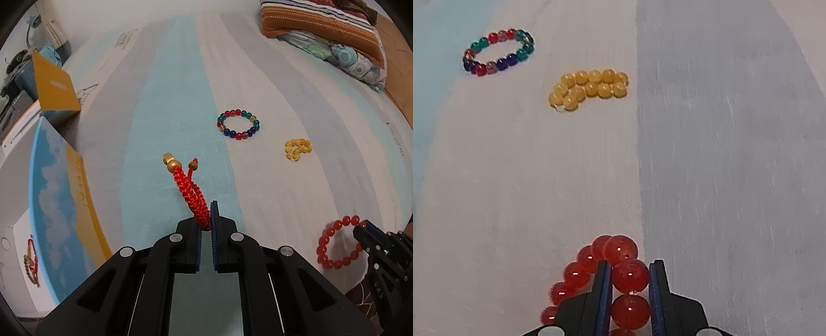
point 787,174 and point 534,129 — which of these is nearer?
point 787,174

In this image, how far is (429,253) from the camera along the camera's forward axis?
0.580 feet

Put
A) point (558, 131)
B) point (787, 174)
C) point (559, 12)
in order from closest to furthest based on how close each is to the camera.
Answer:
point (787, 174)
point (558, 131)
point (559, 12)

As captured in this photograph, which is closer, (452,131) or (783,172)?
(783,172)

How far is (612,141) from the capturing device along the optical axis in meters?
0.21

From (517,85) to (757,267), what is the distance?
20.9cm

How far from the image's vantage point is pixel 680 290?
0.528 feet

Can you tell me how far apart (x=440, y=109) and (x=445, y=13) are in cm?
19.1

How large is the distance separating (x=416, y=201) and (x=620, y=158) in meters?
0.14

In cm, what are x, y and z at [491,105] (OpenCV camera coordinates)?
(-9.6, -4.7, 23.5)

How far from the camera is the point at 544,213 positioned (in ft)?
0.61

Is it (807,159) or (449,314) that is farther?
(807,159)

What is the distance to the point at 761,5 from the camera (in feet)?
1.01

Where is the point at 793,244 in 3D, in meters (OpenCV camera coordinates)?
(0.099, 0.042, 0.169)

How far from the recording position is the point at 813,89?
0.23 metres

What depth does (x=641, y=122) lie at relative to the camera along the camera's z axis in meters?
0.22

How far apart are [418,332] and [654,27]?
29.3 centimetres

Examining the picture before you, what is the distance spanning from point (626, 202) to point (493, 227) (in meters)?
0.08

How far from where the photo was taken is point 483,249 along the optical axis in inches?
6.99

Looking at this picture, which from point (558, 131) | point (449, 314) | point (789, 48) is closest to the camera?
point (449, 314)

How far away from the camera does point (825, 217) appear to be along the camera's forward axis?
17.5cm

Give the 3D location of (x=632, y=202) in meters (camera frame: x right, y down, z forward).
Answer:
(0.008, 0.019, 0.189)

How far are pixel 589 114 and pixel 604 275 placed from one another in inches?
5.53
